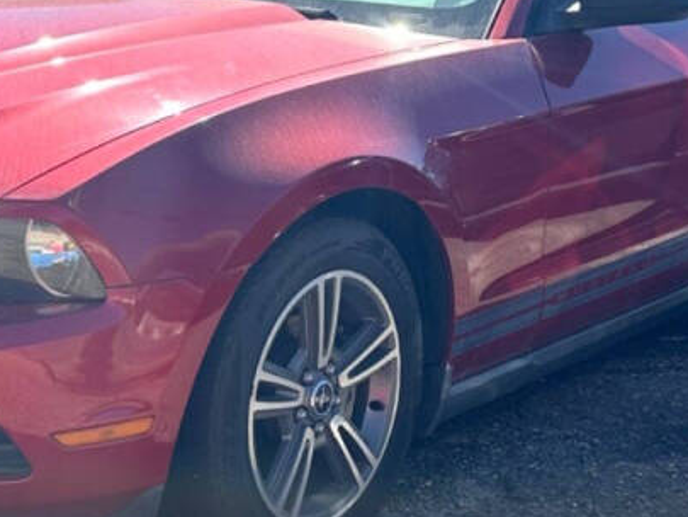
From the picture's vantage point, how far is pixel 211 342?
3042mm

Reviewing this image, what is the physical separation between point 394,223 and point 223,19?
63 cm

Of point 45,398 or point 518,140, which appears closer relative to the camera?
point 45,398

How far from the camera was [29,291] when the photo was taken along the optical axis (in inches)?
111

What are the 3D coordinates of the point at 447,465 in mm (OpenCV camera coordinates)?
(260, 522, 4167)

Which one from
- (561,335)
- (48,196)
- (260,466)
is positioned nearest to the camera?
(48,196)

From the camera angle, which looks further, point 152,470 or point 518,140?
point 518,140

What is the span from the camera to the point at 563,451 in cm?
432

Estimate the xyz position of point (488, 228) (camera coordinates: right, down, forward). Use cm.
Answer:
(32, -7, 372)

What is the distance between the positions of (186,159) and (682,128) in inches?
77.9

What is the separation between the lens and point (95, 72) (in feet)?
10.5

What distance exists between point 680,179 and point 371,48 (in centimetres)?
129

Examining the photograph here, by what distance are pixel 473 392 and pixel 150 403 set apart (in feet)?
3.86

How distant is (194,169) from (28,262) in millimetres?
365

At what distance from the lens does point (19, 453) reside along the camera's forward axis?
2822 mm

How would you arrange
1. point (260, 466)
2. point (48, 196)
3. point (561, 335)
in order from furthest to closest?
point (561, 335)
point (260, 466)
point (48, 196)

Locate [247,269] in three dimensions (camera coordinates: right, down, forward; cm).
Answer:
(-18, 2, 305)

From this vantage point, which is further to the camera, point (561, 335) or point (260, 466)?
point (561, 335)

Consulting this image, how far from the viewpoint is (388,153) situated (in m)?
3.37

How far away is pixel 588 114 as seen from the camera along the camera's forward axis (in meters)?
4.08

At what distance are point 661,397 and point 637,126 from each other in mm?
940

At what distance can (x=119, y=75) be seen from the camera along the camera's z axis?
3183mm

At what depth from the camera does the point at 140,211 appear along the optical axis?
285cm
